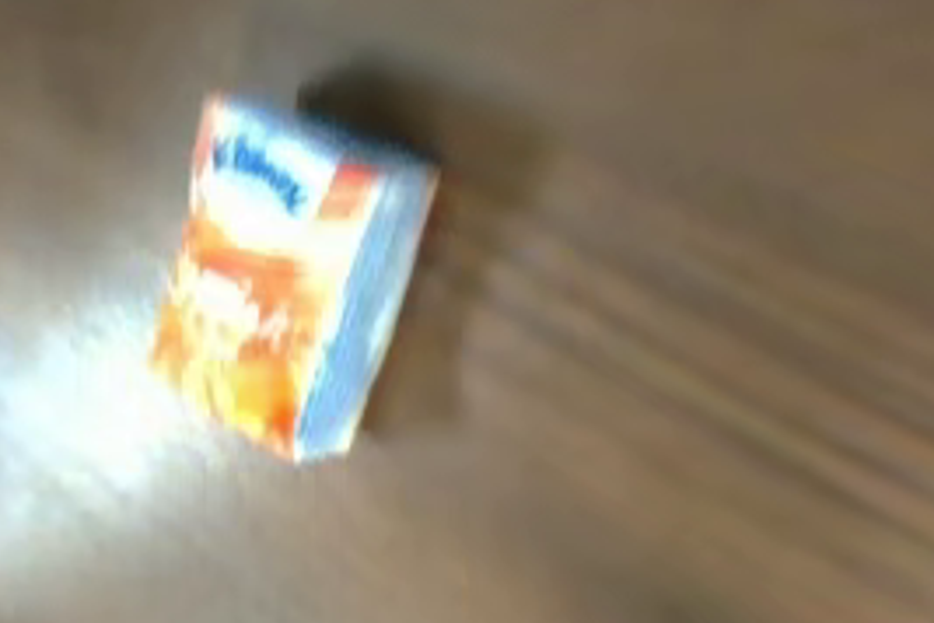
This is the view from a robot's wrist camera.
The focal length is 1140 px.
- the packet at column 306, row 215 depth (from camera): 24 centimeters.
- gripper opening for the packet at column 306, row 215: 5 centimeters.
